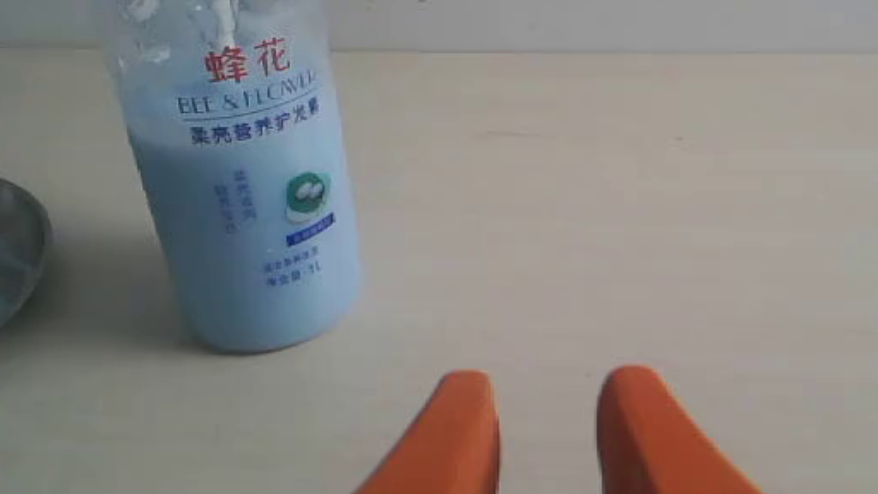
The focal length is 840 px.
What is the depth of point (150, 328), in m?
0.412
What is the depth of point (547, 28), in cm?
68.5
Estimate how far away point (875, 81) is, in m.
0.652
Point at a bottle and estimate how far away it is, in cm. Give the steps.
Pixel: (242, 148)
Edge pixels: (122, 111), (328, 53)
Size in pixels = √((328 - 122)² + (111 - 53)²) = 214 px
Actual size ≈ 8.3 cm
Depth = focal length × actual size / size in pixels = 840 × 8.3 / 214 = 32.6 cm
